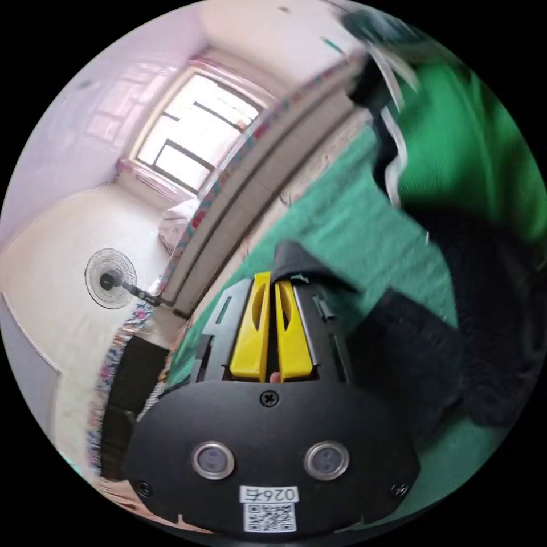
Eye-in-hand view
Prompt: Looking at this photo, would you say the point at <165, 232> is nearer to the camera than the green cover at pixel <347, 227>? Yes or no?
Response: No.

